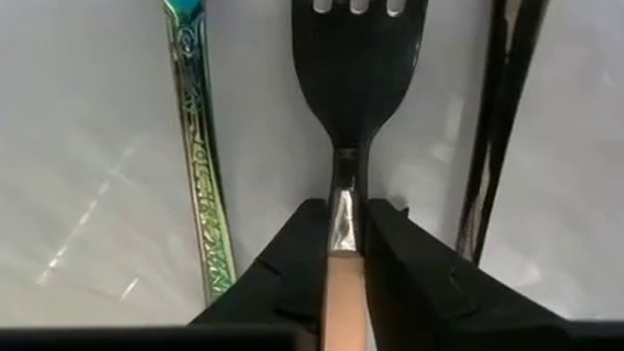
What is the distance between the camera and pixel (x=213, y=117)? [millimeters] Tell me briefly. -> Pixel (x=213, y=117) lies at roughly 96mm from the camera.
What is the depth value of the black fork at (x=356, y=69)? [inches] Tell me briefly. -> From the viewpoint of this photo, the black fork at (x=356, y=69) is 3.5in away.
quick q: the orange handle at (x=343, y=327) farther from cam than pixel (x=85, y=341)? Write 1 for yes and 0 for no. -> 1
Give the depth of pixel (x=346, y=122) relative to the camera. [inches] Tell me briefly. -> Relative to the camera, pixel (x=346, y=122) sits at a depth of 3.7in.
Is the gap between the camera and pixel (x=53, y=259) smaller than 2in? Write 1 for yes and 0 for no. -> 0
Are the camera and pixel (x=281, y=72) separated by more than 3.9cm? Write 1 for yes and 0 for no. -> 1
